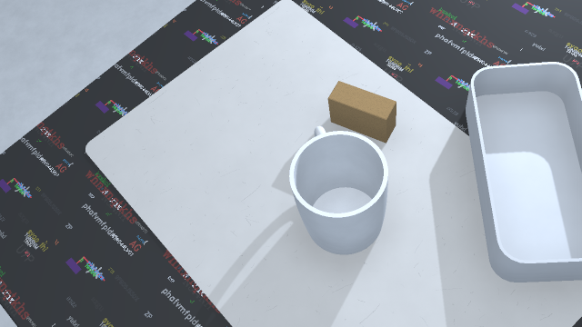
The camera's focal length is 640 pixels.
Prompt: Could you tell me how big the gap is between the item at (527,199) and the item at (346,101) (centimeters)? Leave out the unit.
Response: 8.1

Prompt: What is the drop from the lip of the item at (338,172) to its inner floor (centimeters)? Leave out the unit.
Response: 10.3

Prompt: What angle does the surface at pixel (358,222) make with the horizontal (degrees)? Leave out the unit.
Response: 89

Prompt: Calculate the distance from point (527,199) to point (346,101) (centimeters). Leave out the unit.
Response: 22.1

